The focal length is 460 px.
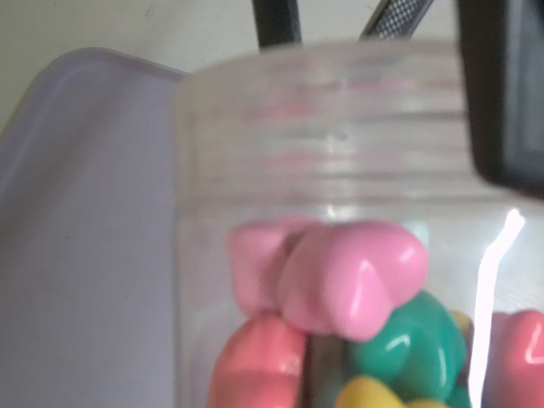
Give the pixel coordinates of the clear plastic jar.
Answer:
(315, 159)

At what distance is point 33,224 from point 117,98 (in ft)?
0.328

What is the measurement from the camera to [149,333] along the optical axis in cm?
32.9

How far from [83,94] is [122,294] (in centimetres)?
14.7

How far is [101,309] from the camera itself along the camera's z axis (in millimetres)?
337

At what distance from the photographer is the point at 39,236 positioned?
0.355 meters

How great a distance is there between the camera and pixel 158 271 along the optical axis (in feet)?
1.121

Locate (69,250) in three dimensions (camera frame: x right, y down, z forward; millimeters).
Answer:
(-125, 28, 351)

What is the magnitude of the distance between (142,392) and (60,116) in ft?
0.635

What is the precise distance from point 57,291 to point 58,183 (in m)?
0.070

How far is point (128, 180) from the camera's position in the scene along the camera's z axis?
0.365 m

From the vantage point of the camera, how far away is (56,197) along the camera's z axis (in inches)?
14.32

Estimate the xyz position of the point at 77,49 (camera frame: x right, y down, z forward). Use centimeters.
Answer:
(-13.9, -11.0, 40.0)

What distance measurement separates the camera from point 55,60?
1.306 ft

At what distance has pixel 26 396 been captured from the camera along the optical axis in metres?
0.324
